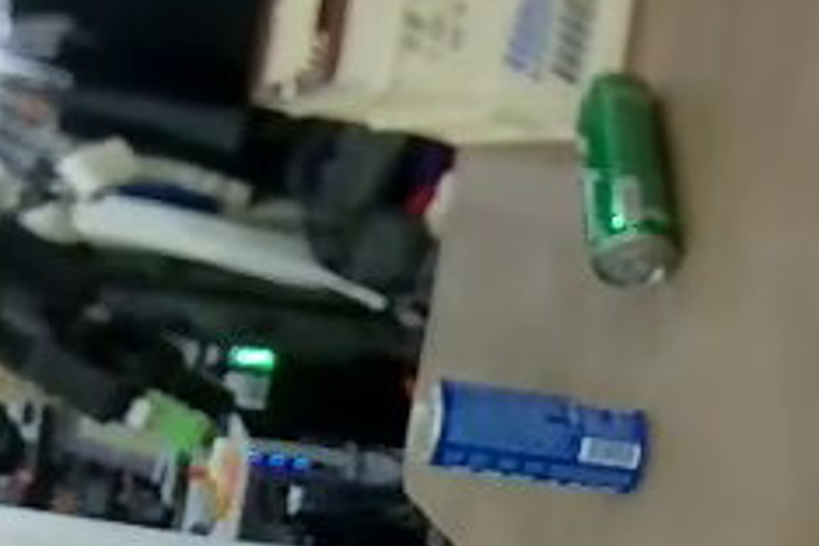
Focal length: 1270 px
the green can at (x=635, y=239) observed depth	67.9 centimeters
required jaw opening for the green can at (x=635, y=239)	5.1 centimeters
